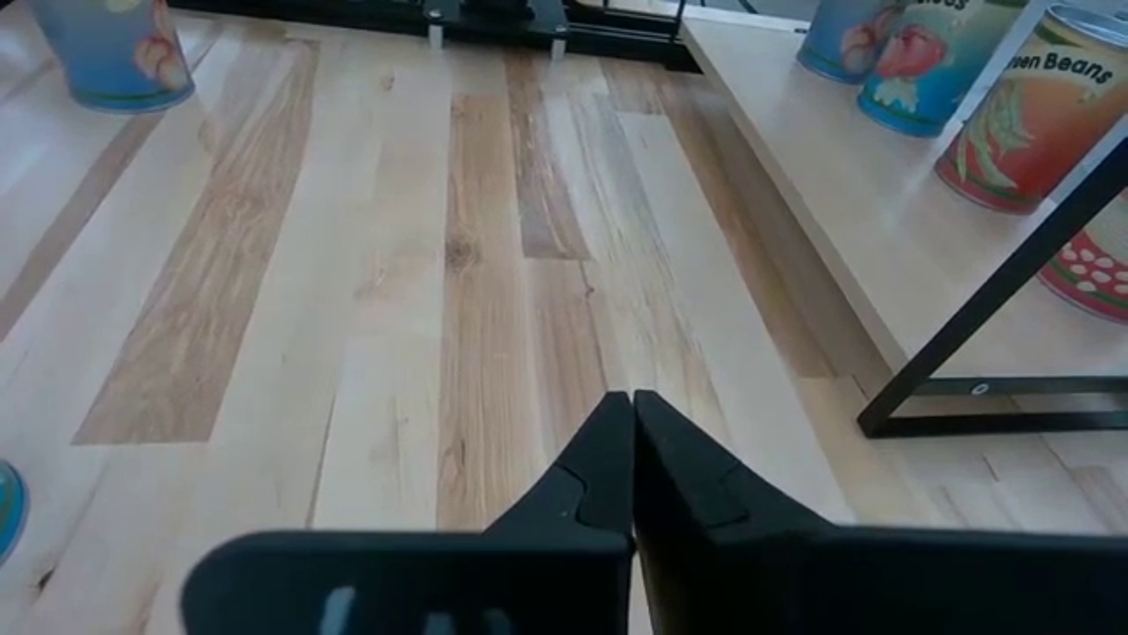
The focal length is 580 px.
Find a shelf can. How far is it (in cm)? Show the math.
Position in the image: (1054, 103)
Opposite edges: (1001, 77), (1093, 145)
Size in the image = √((1093 − 1001)² + (145 − 77)²) = 114 px
Physical size ≈ 6.2 cm
Distance from the camera = focal length × physical size ÷ size in the image = 580 × 6.2 ÷ 114 = 31.5 cm
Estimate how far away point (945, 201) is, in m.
0.358
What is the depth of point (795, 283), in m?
0.349
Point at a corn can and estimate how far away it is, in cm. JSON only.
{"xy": [859, 36], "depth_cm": 44.8}
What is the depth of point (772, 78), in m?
0.450
